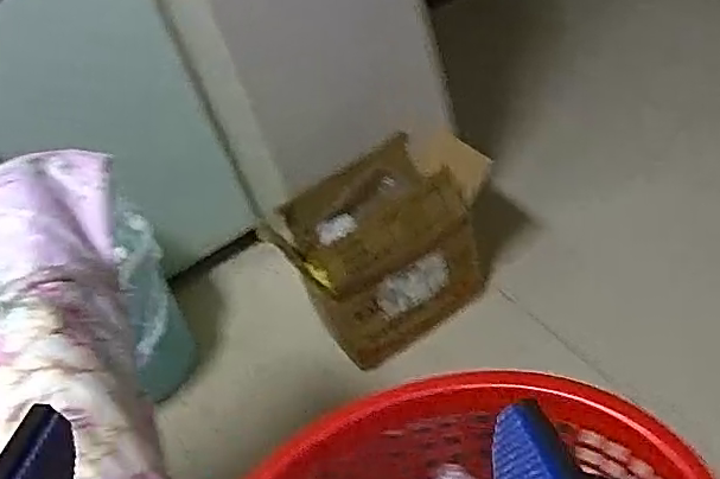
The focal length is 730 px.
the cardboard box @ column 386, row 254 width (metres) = 0.331
